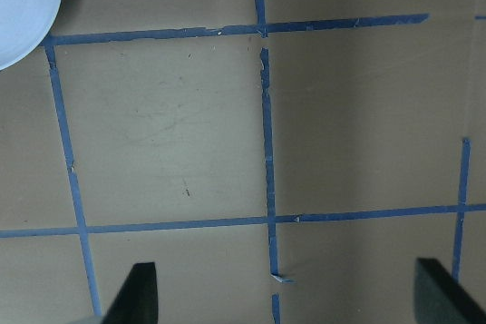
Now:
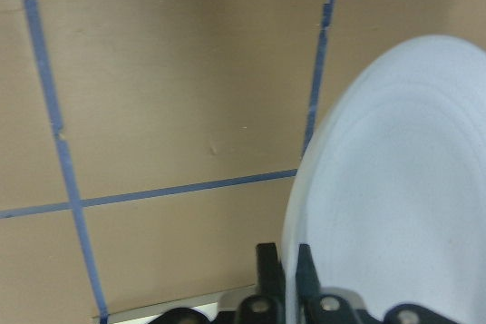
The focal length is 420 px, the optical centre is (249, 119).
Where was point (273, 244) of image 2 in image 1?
on the gripper
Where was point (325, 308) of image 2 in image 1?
on the gripper
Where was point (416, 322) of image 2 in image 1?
on the gripper
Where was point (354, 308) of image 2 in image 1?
on the gripper
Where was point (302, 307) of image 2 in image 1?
on the gripper
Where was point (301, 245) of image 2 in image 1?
on the gripper
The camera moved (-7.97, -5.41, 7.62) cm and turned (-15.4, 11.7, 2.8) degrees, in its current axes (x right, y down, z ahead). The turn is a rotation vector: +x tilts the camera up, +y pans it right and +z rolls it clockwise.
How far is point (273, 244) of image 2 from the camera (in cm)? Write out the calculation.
Match in image 1: it moves with the camera, so can't triangulate
Depth: about 15.7 cm
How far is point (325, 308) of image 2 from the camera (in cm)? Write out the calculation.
Match in image 1: it moves with the camera, so can't triangulate
Depth: about 11.1 cm
